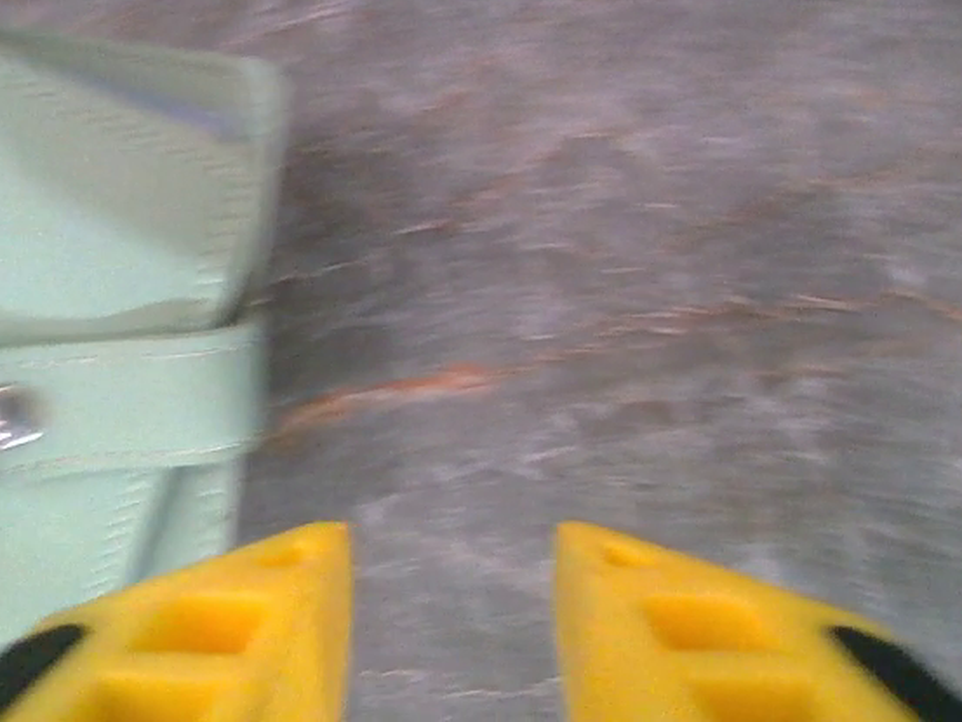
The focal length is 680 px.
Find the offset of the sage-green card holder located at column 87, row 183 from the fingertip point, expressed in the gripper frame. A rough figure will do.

Left 2 inches / up 2 inches / forward 1 inch.

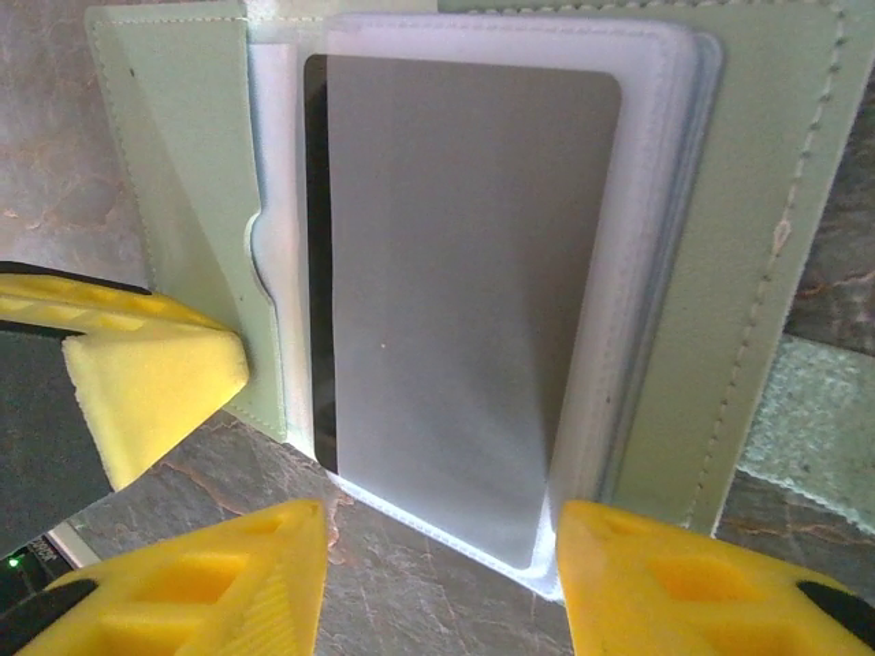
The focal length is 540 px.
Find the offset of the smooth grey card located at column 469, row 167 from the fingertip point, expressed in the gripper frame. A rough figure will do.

Right 0 inches / up 2 inches / forward 1 inch.

